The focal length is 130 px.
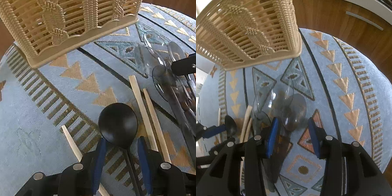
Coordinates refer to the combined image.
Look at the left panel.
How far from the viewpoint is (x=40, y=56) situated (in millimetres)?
157

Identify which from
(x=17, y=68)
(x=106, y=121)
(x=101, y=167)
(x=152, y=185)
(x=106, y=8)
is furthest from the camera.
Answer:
(x=17, y=68)

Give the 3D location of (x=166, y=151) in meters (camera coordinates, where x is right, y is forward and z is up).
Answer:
(0.070, 0.117, -0.055)

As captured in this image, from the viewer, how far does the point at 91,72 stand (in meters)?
0.158

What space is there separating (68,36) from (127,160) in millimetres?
157

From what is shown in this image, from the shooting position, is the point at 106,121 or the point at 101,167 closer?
the point at 101,167

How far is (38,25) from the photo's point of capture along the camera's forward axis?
117 millimetres

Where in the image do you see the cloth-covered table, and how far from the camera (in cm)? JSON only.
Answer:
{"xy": [20, 117], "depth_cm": 14.4}

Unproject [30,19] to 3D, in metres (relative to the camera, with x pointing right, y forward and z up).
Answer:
(-0.072, 0.105, 0.078)

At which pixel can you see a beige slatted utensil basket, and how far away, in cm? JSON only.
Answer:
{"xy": [65, 8], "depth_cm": 11.5}

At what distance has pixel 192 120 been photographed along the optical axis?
0.420 feet

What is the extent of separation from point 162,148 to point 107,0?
0.180 metres

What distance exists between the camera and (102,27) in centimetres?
16.8

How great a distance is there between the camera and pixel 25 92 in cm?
15.5

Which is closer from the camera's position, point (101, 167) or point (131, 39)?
point (101, 167)

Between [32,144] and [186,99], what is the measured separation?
0.627 feet

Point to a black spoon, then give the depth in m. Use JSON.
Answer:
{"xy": [119, 125], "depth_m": 0.116}

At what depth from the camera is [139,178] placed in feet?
0.364

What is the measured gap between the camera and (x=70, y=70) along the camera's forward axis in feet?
0.528

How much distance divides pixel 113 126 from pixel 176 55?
141mm
